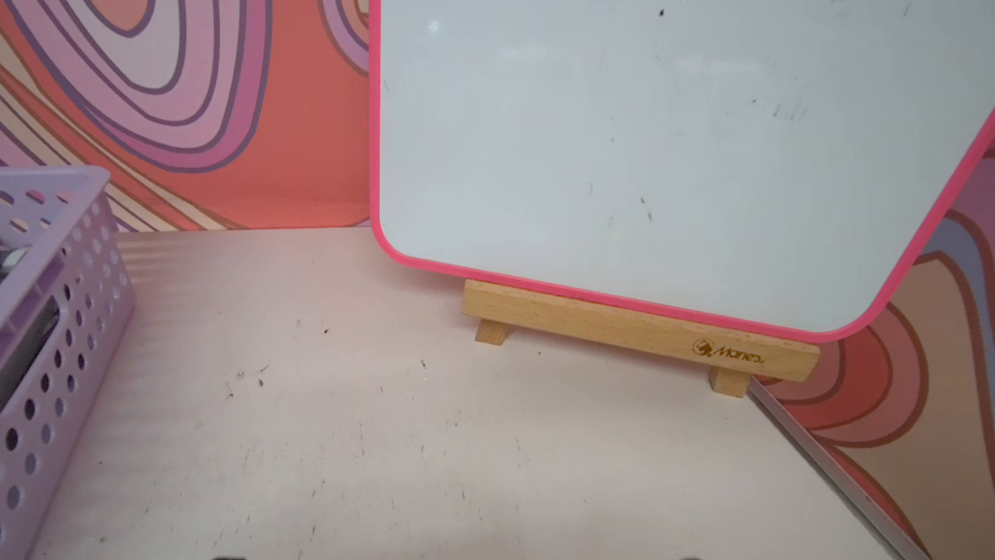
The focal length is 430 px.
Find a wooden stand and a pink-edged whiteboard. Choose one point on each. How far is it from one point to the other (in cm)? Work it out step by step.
Wooden stand: pixel (636, 332), depth ≈ 25.3 cm
Pink-edged whiteboard: pixel (668, 124), depth ≈ 20.5 cm
Difference across the image ≈ 9.2 cm
Depth difference = 25.3 - 20.5 = 4.8 cm
Straight-line distance = sqrt(difference across the image^2 + depth difference^2) = sqrt(9.2^2 + 4.8^2) = 10.4 cm
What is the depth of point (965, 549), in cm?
24.0
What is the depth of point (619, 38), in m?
0.194
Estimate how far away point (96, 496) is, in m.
0.187
